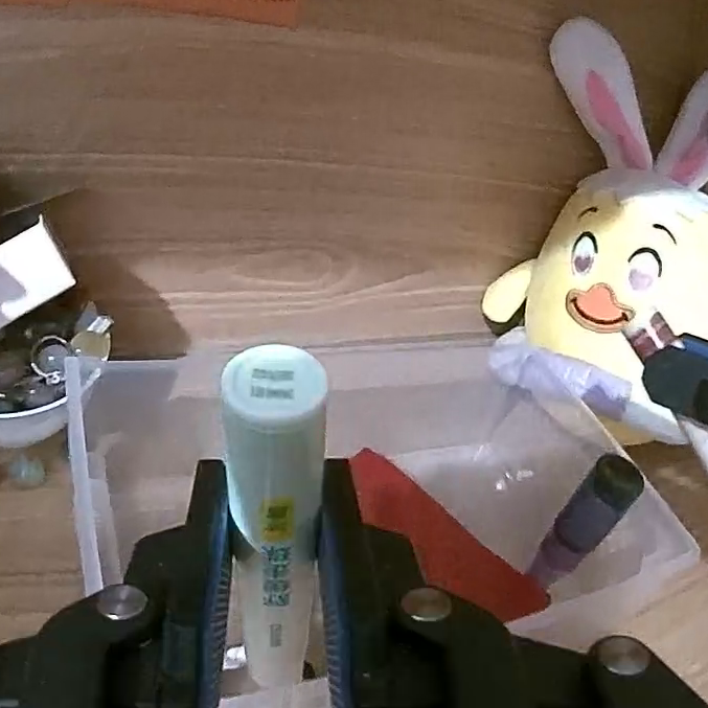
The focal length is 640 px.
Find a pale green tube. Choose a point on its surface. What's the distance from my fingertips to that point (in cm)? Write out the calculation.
Where the fingertips would meet: at (274, 485), depth ≈ 13.1 cm
Pale green tube: at (274, 471), depth ≈ 9.5 cm
Forward = object depth − fingertip depth = 9.5 − 13.1 = -3.6 cm
Right of the fingertips ≈ 0.0 cm
Down from the fingertips ≈ -1.2 cm
Total distance = √(forward² + right² + down²) = √((-3.6)² + 0.0² + (-1.2)²) = 3.8 cm
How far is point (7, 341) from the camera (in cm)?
29.5
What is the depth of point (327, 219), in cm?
39.4
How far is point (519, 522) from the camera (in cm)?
33.8
